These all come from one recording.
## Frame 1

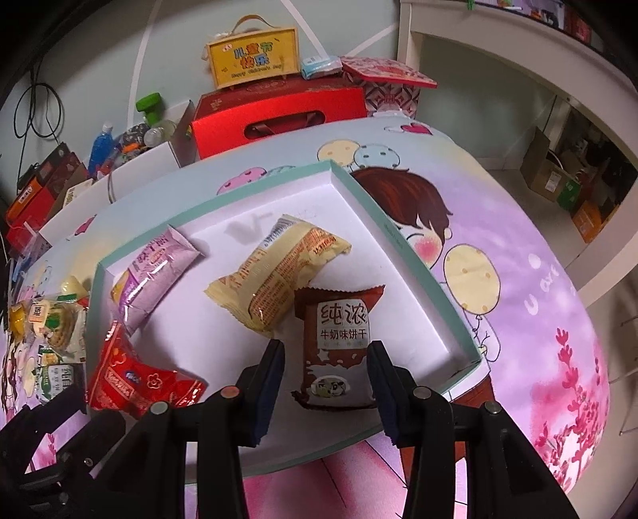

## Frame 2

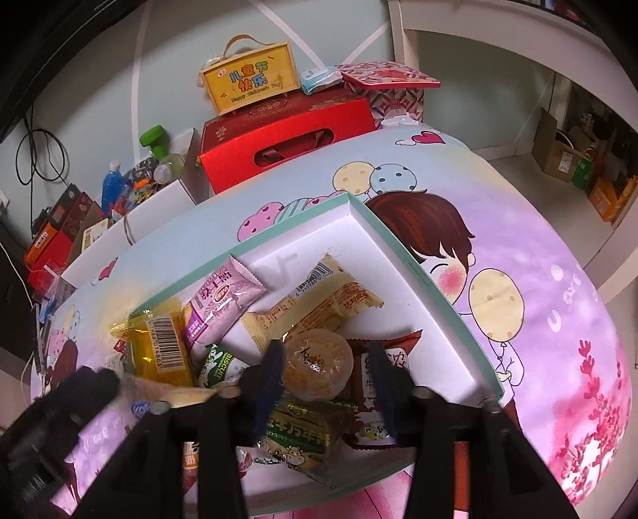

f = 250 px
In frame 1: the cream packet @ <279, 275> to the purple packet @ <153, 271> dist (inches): 4.5
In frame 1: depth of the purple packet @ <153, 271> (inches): 6.6
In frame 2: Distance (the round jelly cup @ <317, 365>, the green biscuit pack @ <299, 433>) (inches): 1.9
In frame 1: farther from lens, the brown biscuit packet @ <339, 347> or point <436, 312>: point <436, 312>
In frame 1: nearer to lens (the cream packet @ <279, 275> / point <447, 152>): cream packet @ <279, 275>
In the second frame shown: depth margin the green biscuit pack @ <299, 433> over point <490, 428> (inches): 3.2
